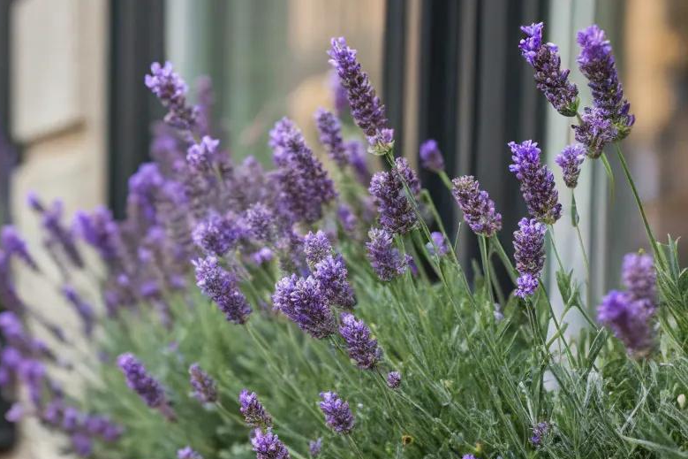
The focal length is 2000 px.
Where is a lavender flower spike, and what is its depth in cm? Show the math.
Position in the image: (604, 79)
Opposite edges: (585, 28), (624, 135)
Span in the image = √((624 − 585)² + (135 − 28)²) = 114 px
True span ≈ 5.6 cm
Distance from the camera = focal length × true span ÷ span in the image = 2000 × 5.6 ÷ 114 = 98.2 cm
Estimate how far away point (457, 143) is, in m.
1.545
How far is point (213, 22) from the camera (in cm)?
235.7
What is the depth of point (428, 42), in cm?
154.3
